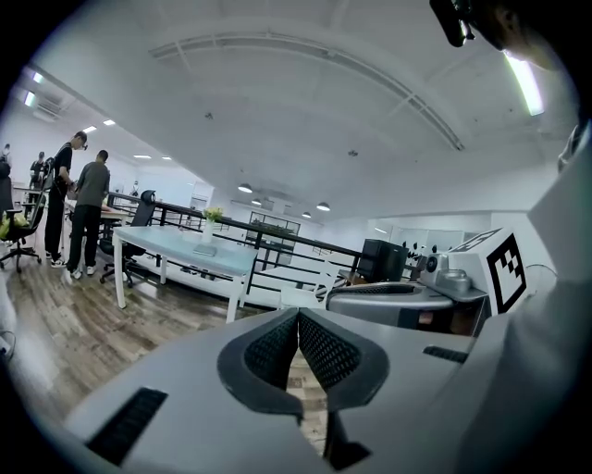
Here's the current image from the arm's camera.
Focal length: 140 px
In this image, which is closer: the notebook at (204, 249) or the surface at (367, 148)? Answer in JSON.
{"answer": "notebook at (204, 249)"}
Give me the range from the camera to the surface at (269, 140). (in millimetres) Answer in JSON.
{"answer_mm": 3661}
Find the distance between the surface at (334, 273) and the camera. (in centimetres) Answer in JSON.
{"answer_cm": 151.2}
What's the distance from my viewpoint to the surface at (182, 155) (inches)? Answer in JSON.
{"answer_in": 115.8}
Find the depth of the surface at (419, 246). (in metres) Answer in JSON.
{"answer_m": 4.142}
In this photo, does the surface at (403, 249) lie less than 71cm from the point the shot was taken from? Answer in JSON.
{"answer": false}
